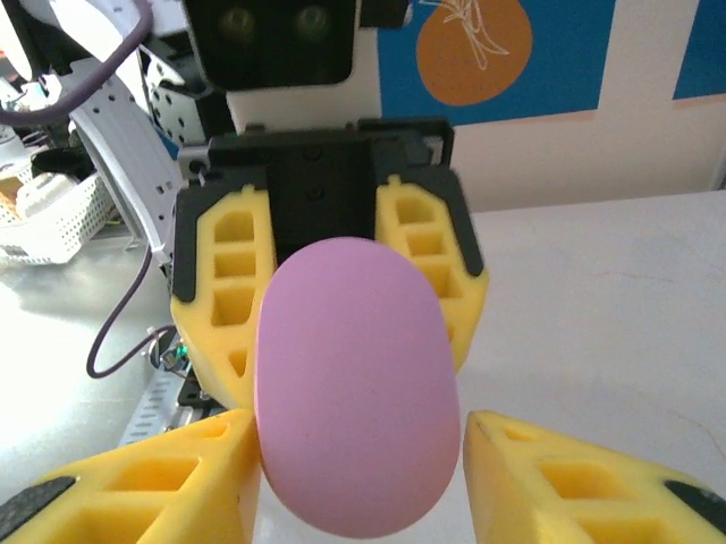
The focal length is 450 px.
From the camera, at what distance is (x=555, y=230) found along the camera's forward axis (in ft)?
2.164

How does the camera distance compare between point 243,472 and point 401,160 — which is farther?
point 401,160

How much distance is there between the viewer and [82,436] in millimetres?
479

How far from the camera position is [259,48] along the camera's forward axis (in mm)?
116

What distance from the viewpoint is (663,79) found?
65.0 centimetres

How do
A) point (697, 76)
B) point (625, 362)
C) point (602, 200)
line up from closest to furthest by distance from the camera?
point (625, 362)
point (697, 76)
point (602, 200)

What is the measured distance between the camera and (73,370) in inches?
22.12

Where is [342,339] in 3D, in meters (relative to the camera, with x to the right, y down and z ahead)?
(-0.004, 0.013, 0.086)

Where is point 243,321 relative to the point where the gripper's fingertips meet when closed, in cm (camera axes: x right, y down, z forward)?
(-3.2, -2.1, 2.2)

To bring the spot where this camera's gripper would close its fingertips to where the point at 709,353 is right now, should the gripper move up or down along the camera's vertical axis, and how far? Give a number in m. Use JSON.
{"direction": "down", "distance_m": 0.049}

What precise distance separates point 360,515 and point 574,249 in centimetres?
61.7

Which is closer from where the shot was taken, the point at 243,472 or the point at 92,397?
the point at 243,472

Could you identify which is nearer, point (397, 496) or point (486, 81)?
point (397, 496)

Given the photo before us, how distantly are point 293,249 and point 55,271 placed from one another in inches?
30.49

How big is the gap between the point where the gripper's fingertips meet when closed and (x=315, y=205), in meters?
0.089

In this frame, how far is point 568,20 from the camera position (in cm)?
60.7

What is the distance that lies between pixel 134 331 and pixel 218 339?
0.575 metres

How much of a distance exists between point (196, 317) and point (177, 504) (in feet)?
0.185

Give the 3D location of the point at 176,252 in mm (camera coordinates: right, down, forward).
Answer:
(-48, -5, 117)

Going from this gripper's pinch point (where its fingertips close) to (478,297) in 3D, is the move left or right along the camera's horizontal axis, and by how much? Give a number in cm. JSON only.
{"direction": "right", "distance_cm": 2.9}

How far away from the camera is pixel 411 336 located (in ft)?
0.287

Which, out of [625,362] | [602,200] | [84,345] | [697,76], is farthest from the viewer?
[602,200]

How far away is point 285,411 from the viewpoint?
8.1 cm

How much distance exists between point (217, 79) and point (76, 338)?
2.037ft

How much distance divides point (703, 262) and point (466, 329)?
23.88 inches

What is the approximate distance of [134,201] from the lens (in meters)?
0.427

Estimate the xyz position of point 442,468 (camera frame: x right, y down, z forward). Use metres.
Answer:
(0.015, 0.037, 0.082)
